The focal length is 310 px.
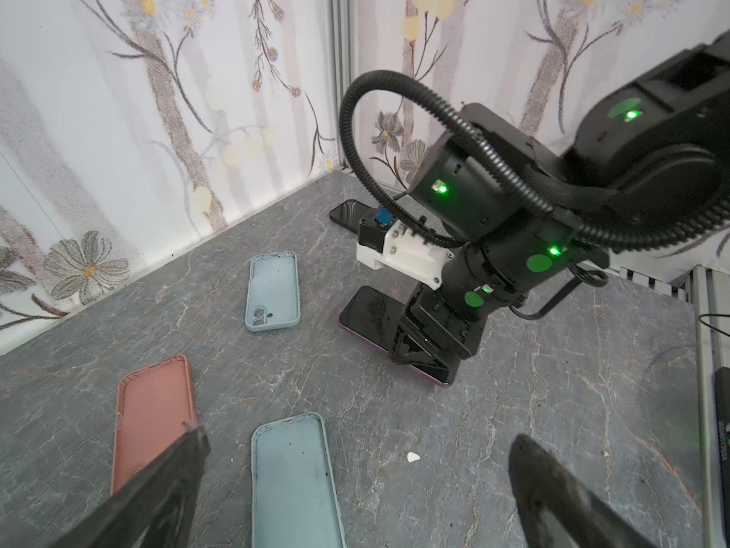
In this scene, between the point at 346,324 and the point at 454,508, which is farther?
the point at 346,324

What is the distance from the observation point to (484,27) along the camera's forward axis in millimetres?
523

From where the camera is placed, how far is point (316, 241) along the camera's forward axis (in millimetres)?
559

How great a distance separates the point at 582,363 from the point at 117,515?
1.515 feet

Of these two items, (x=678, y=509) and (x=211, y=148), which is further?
(x=211, y=148)

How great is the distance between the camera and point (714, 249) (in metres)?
0.492

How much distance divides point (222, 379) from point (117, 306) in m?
0.224

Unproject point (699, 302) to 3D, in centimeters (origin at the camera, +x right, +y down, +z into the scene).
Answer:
(48.7, 3.9, 46.0)

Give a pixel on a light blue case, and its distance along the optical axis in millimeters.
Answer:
(294, 478), 294 millimeters

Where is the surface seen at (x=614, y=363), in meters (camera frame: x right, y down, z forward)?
(0.309, 0.103, 0.390)

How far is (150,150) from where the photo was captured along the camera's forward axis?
476 millimetres

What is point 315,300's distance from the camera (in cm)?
45.7

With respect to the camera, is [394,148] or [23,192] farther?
[394,148]

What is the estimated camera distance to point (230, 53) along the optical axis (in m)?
0.522

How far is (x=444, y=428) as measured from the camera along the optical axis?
1.085ft

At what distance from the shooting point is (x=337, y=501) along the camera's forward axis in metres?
0.279

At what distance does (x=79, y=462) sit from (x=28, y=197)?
0.321 m

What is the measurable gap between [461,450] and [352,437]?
11.1 centimetres
